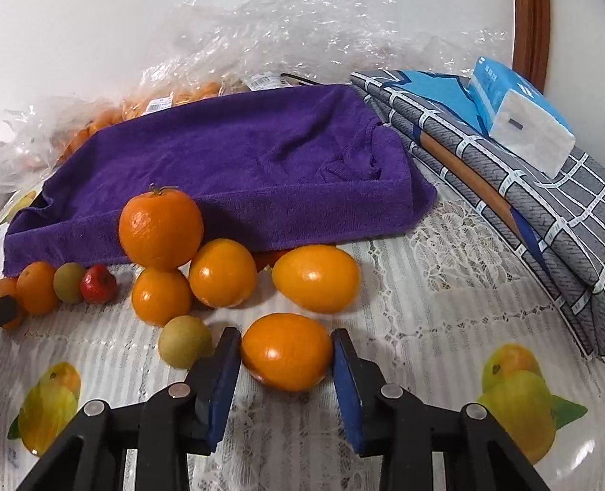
Camera-to-point at x=165, y=39 range? I need it in millimetres.
Answer:
345
Camera-to-point at x=189, y=388 range? I need it in millimetres.
Answer:
69
Camera-to-point at x=470, y=58 range? I need it in millimetres.
Answer:
345
Camera-to-point at x=279, y=398 range? I need it in millimetres.
Answer:
109
Camera-to-point at x=131, y=472 range? I need it in millimetres.
Answer:
79
Camera-to-point at x=193, y=122 range? I need it in millimetres.
Answer:
296
